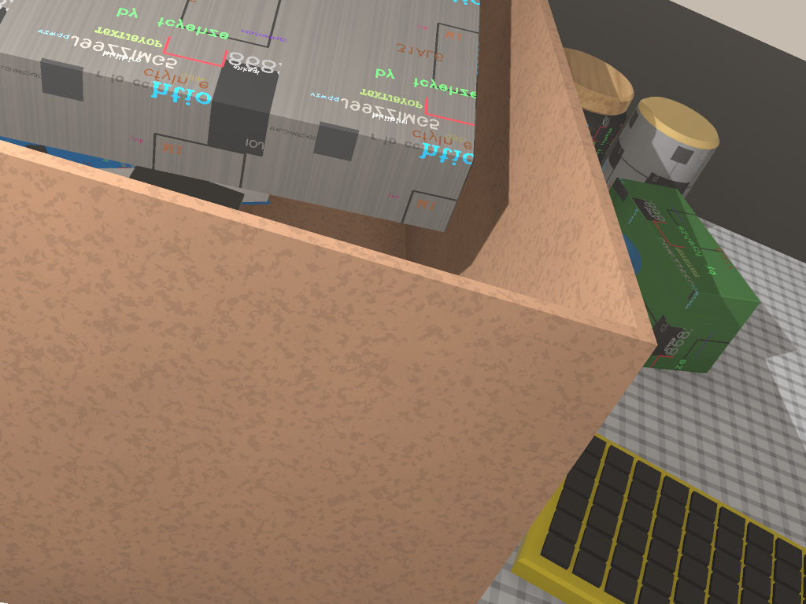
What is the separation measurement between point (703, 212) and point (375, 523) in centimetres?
300.9

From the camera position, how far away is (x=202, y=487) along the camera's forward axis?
365mm

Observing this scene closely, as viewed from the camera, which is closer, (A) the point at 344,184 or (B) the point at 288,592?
(B) the point at 288,592

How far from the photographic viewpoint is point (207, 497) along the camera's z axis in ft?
1.210

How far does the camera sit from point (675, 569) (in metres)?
0.546

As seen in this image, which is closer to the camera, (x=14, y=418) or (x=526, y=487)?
(x=14, y=418)

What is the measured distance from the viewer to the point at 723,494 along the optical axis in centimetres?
63.5

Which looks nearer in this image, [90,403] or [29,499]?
[90,403]

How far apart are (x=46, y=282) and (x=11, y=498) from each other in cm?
10.8

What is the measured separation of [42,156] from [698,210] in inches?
122.61

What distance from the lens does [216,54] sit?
0.460 m

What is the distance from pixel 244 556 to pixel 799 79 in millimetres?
4945

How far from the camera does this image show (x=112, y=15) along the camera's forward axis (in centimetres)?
46.0

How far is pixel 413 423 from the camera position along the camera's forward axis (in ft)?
1.131

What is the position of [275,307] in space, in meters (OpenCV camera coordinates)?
(-0.041, 0.002, 0.312)

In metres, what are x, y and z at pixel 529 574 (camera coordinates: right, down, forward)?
(0.066, 0.143, 0.515)

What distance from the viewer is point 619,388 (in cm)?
33.5

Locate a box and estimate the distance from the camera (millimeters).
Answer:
(682,278), 682 millimeters
